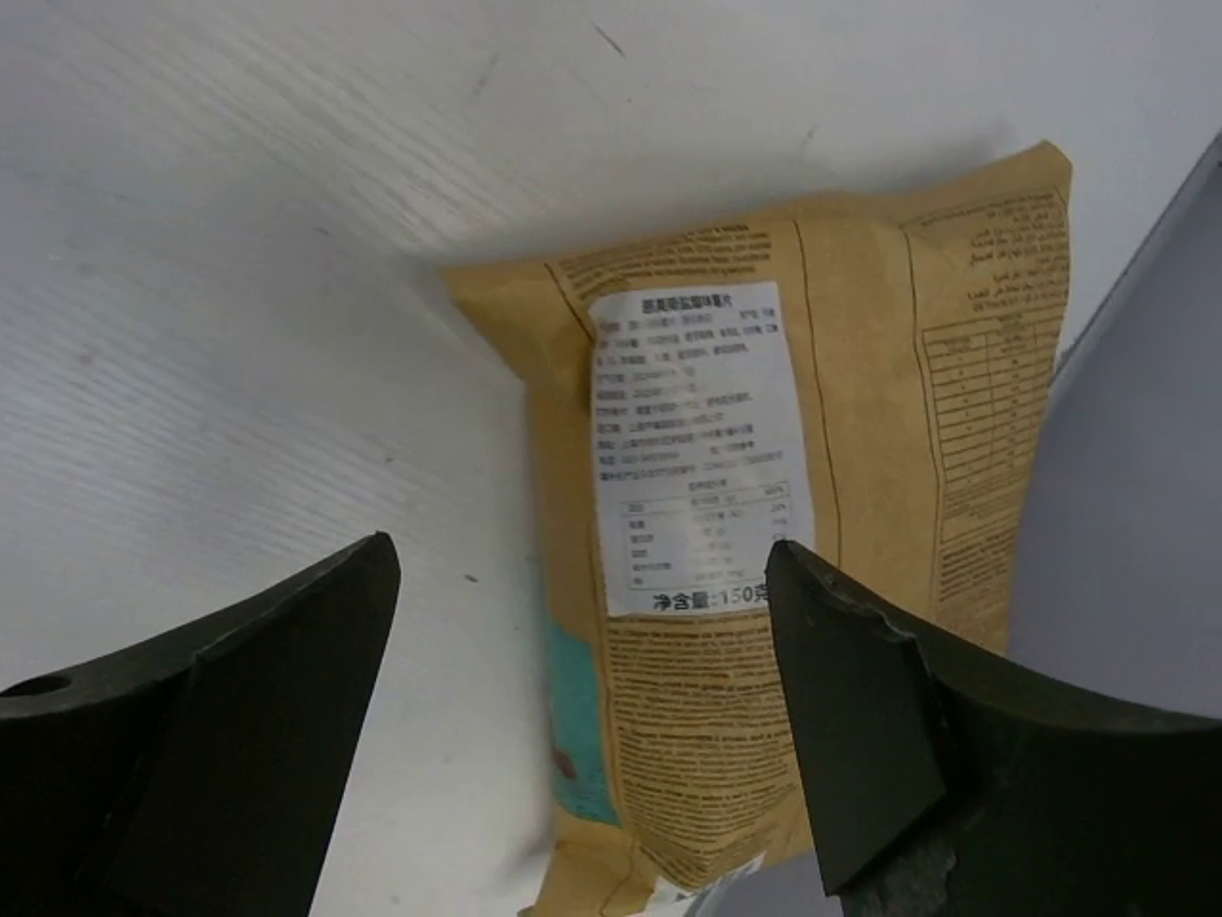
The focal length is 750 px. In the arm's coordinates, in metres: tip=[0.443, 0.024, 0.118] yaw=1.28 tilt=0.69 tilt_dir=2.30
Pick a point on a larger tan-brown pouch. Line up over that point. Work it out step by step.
Larger tan-brown pouch: pixel (841, 480)
Going straight down, the gripper lands at: (468, 430)
Offset right in the image ≈ 0.087 m
Offset up in the image ≈ -0.005 m
Image right, in the arm's axes = (cos(yaw), sin(yaw)) = (cos(1.28), sin(1.28)) = (0.287, 0.958)
Image up, in the arm's axes = (-sin(yaw), cos(yaw)) = (-0.958, 0.287)
Move = offset right · image right + offset up · image up = 0.087 · (0.287, 0.958) + (-0.005) · (-0.958, 0.287) = (0.030, 0.082) m
Goal = tip + move = (0.443, 0.024) + (0.030, 0.082) = (0.473, 0.106) m
Length of the move = √(0.030² + 0.082²) = 0.087 m
Lined up to begin with (within 0.02 m)? 0.087 ≥ 0.02, so no
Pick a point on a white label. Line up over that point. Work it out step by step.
White label: pixel (697, 449)
Going straight down, the gripper lands at: (468, 430)
Offset right in the image ≈ 0.045 m
Offset up in the image ≈ 0.006 m, after correcting for the viewing angle (in raw pixels, the point is below the landing spot)
Image right, in the arm's axes = (cos(yaw), sin(yaw)) = (cos(1.28), sin(1.28)) = (0.287, 0.958)
Image up, in the arm's axes = (-sin(yaw), cos(yaw)) = (-0.958, 0.287)
Move = offset right · image right + offset up · image up = 0.045 · (0.287, 0.958) + 0.006 · (-0.958, 0.287) = (0.007, 0.045) m
Goal = tip + move = (0.443, 0.024) + (0.007, 0.045) = (0.450, 0.069) m
Length of the move = √(0.007² + 0.045²) = 0.046 m
Lined up to begin with (within 0.02 m)? 0.046 ≥ 0.02, so no
